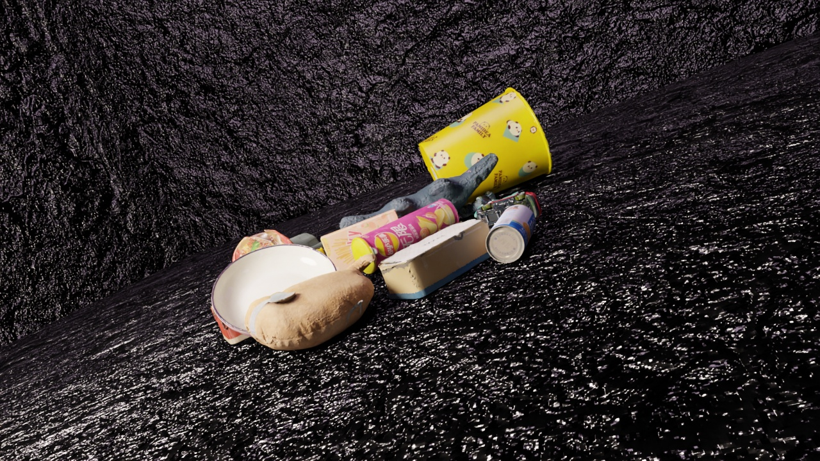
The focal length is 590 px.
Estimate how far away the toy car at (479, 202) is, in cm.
125.1
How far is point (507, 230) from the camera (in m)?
0.819
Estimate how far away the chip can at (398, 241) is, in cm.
111.1
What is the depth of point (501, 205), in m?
0.984
